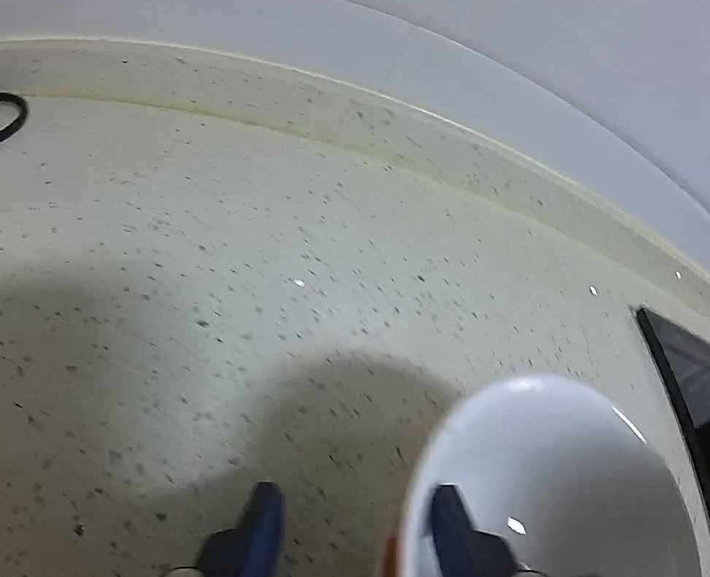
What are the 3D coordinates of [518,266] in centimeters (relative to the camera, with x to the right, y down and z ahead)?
(9.7, -1.6, 25.7)

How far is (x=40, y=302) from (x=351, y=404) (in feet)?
0.38

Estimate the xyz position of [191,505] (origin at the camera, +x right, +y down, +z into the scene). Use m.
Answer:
(-0.045, 0.057, 0.105)

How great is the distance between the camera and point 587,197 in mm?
308

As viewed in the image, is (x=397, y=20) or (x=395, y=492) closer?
(x=395, y=492)

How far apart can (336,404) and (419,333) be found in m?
0.06

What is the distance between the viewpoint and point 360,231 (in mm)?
219

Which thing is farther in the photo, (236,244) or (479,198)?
(479,198)

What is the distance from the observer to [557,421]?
130mm

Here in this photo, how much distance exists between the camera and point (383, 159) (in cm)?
28.3

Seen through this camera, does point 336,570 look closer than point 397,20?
Yes

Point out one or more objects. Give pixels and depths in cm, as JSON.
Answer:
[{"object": "bowl", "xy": [567, 496], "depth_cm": 13.5}]

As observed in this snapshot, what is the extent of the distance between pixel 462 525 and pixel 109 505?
91 millimetres

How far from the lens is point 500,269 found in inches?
9.70

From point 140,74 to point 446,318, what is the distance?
8.99 inches

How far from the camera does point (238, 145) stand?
0.24 m

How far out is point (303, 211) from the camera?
214mm

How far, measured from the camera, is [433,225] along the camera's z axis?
0.821ft
